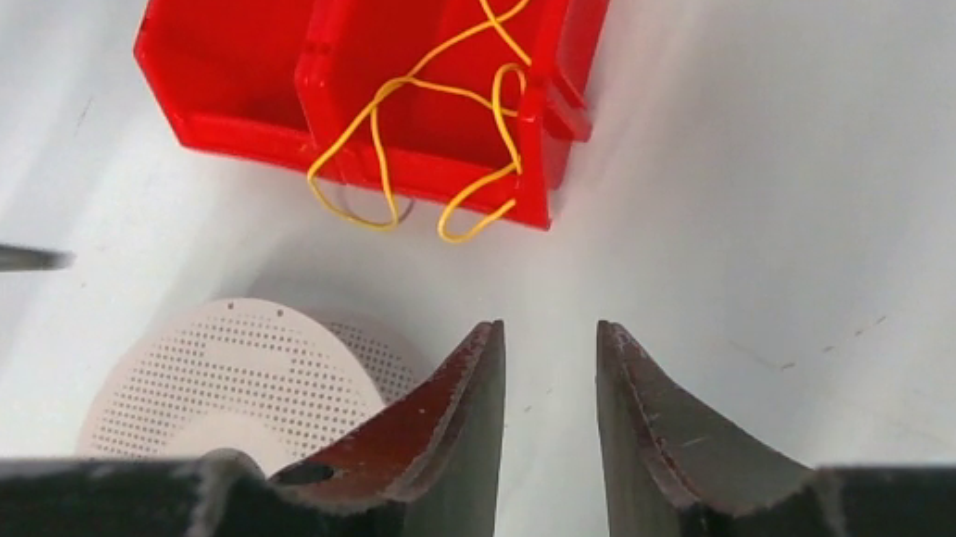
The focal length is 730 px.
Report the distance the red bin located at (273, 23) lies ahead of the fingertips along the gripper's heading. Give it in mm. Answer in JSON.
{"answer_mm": 321}
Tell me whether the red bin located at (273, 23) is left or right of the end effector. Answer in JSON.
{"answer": "left"}
